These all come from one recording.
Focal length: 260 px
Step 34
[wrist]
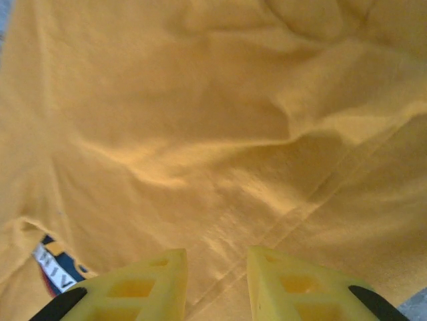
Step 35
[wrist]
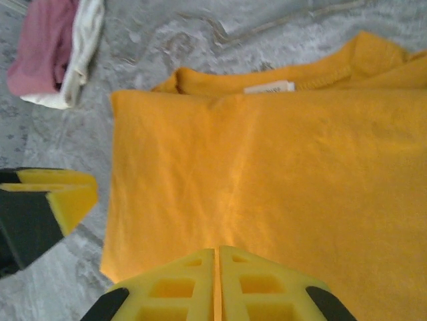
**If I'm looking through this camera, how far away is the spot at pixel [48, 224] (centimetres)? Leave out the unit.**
18.1

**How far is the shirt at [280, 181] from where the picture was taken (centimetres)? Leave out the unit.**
16.6

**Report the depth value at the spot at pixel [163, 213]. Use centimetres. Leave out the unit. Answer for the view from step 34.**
14.5

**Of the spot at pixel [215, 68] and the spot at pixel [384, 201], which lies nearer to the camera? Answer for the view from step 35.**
spot at pixel [384, 201]

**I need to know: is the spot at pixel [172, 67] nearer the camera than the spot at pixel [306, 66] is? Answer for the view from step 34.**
No.

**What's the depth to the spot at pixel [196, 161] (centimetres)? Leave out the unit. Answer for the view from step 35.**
21.2

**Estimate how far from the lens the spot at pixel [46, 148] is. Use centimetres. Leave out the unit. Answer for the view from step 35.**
47.7

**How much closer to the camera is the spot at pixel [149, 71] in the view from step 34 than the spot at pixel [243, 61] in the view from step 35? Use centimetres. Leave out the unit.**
8.8

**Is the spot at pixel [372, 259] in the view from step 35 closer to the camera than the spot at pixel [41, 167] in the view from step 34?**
Yes.

